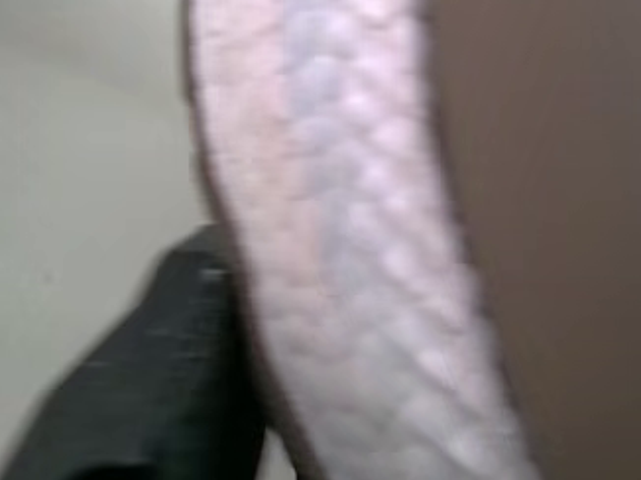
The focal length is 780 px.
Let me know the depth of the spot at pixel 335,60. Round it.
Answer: 6 centimeters.
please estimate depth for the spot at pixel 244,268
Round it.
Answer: 6 centimeters.
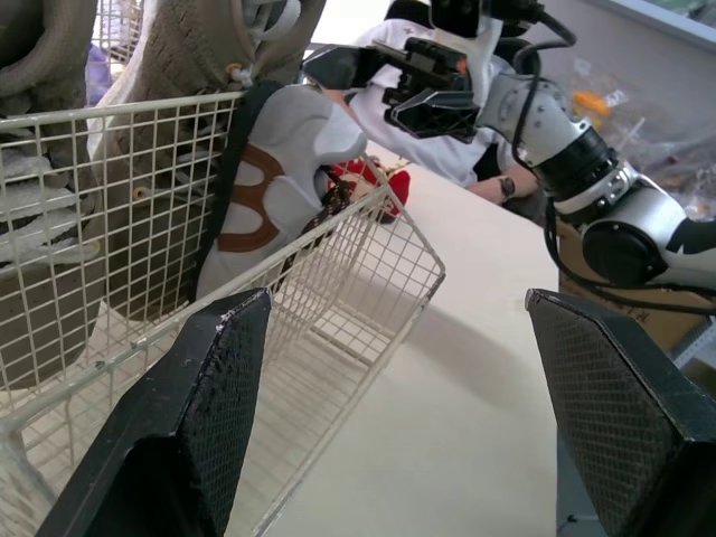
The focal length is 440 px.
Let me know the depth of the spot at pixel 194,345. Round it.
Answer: 7 centimeters.
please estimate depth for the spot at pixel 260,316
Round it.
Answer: 9 centimeters.
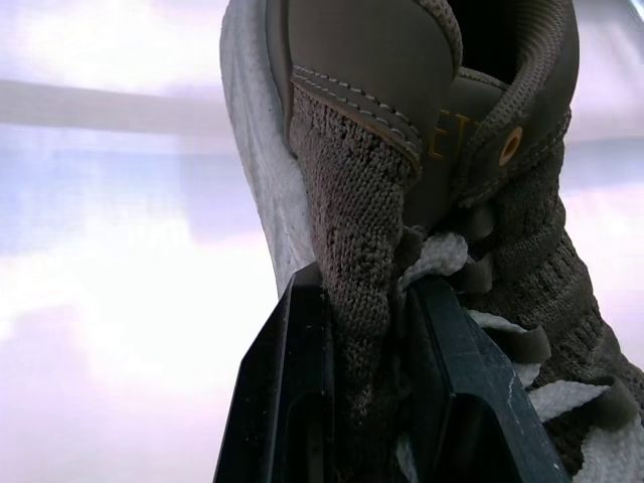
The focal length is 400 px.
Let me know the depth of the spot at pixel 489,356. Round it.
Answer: 7 centimeters.
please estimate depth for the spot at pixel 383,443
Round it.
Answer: 7 centimeters.
